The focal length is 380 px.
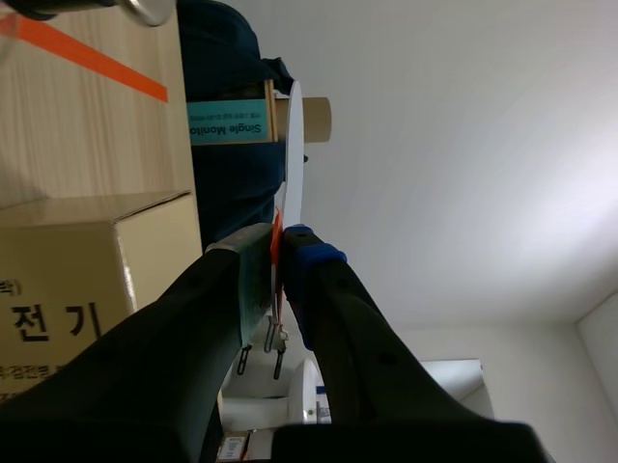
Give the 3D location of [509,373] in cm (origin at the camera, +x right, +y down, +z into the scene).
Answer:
(123.5, 92.1, 237.9)

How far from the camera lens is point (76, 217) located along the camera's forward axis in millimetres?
187

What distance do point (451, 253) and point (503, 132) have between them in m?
0.719

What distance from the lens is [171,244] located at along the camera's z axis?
238 mm

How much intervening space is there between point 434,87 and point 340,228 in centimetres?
73.9

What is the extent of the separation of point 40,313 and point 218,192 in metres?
0.433

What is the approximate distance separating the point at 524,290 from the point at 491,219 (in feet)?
2.468

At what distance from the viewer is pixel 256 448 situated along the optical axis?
2237 mm

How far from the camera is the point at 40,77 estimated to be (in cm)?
27.1

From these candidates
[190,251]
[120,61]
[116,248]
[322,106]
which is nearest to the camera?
[116,248]

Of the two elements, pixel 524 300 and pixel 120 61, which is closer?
pixel 120 61

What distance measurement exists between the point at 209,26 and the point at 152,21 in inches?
22.78

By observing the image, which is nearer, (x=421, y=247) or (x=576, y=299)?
(x=421, y=247)

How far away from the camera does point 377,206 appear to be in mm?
1571

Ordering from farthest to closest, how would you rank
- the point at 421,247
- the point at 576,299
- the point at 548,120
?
the point at 576,299, the point at 421,247, the point at 548,120

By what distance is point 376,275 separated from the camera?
79.24 inches

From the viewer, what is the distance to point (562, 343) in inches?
94.42

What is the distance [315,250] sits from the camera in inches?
4.08

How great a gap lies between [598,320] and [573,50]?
1853 millimetres

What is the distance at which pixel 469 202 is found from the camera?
1538 mm

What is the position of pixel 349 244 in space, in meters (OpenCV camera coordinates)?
(0.160, 0.072, 1.791)

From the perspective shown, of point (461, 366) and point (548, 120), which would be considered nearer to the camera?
point (548, 120)

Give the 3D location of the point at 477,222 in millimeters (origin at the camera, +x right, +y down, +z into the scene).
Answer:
(704, -30, 1634)
